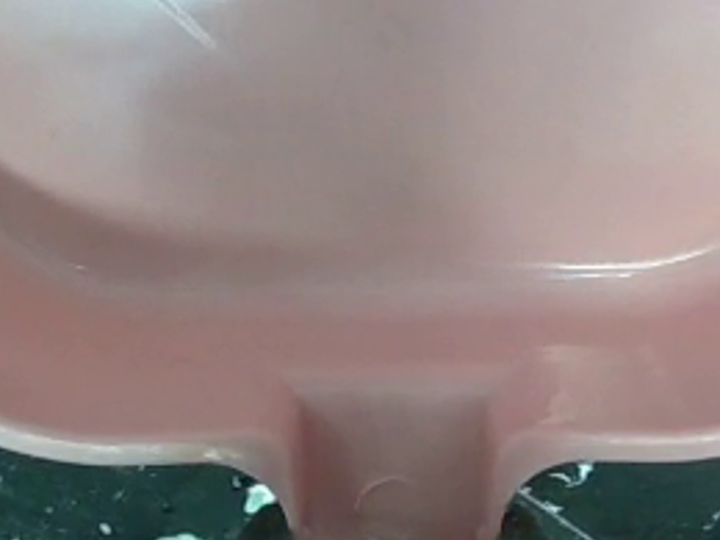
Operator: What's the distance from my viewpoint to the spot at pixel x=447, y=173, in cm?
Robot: 14.4 centimetres
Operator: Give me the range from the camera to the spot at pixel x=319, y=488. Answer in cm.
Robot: 13.4 centimetres
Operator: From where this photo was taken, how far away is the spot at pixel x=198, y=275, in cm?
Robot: 14.7 centimetres
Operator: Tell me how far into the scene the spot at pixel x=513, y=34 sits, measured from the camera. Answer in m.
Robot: 0.138 metres
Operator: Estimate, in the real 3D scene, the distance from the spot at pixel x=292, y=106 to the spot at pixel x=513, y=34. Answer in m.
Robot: 0.029 metres
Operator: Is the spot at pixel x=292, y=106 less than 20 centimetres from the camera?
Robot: Yes
